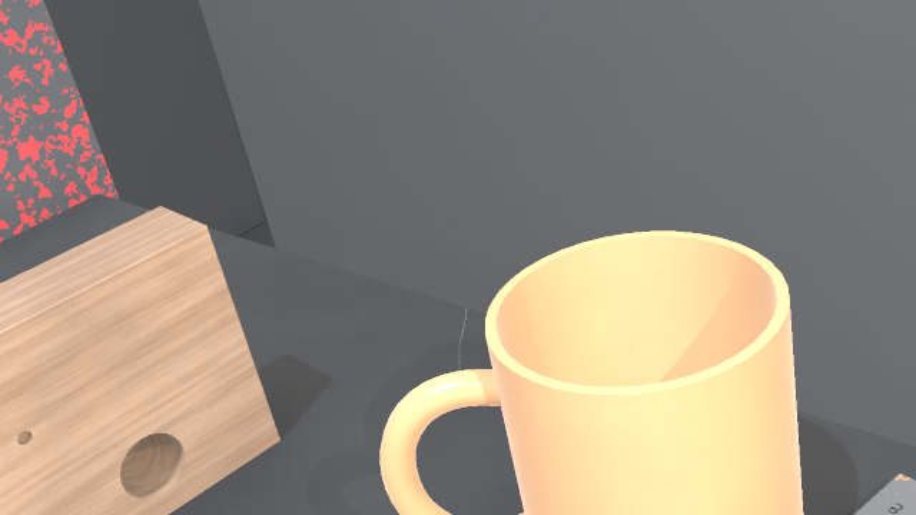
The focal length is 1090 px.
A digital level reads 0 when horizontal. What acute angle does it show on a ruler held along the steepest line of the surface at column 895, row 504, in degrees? 0
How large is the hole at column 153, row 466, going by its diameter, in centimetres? 2.4
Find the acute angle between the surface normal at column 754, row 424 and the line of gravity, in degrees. 90
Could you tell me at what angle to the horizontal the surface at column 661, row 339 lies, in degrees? 90
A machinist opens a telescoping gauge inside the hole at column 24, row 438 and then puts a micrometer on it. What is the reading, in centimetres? 0.5
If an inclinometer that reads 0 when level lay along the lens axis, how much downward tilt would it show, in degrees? 28
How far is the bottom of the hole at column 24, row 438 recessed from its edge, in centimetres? 0.3
